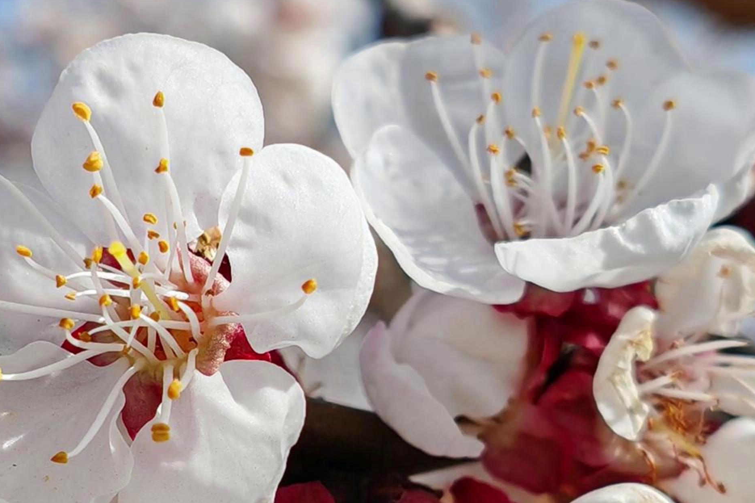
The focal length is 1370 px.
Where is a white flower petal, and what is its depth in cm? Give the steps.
Pixel: (137, 130)
Endpoints: (32, 147), (261, 105)
Size in the image = √((261 − 32)² + (147 − 105)²) = 233 px
Actual size ≈ 1.4 cm
Distance = focal length × actual size ÷ size in the image = 1370 × 1.4 ÷ 233 = 8.2 cm
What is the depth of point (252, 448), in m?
0.079
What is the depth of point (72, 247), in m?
0.086
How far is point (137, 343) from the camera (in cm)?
8.5
